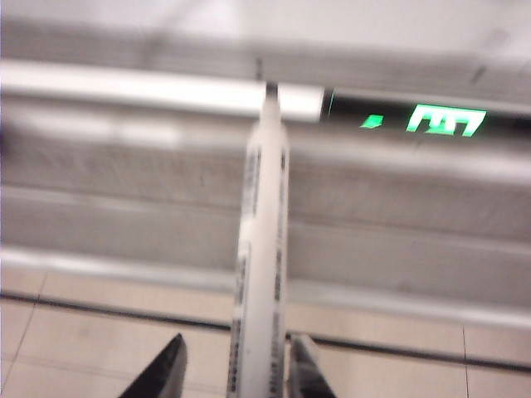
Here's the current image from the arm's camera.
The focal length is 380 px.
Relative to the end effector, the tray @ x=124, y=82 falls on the left.
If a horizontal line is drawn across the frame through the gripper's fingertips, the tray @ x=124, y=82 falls above it.
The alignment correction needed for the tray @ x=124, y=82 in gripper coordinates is 4.8 cm left and 4.4 cm up.
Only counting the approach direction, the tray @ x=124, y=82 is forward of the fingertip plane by 8.2 cm.
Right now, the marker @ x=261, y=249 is 2.6 cm from the gripper tips.
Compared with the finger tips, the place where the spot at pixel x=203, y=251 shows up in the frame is higher.
